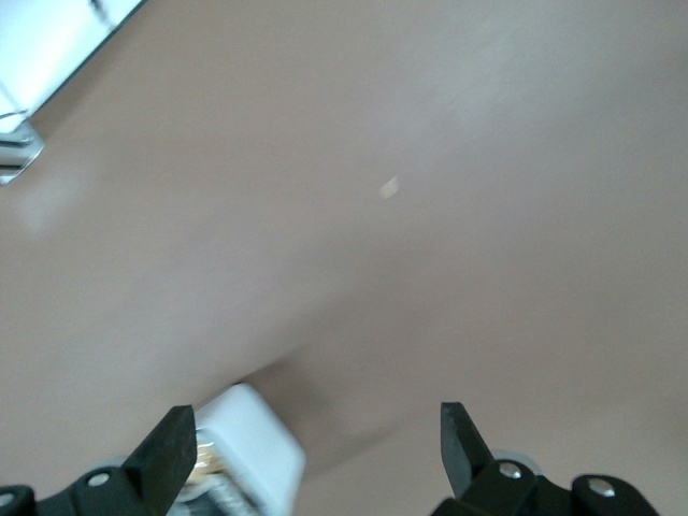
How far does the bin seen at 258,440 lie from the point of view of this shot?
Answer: 48.0 cm.
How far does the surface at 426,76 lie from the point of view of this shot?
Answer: 43.9 cm.
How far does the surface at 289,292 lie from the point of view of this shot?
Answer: 50.5 cm.
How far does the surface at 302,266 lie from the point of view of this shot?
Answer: 49.7 cm.
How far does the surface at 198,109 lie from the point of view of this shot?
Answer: 47.4 cm.
